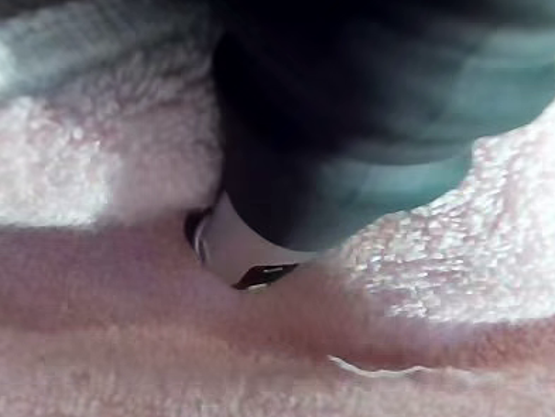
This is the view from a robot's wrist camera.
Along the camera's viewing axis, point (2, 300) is three inches out.
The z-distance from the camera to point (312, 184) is three inches.
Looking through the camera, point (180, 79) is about three inches away.
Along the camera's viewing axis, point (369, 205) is three inches out.
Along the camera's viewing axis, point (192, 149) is three inches out.
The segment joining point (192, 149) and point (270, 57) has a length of one inch.
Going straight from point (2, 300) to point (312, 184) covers three inches.
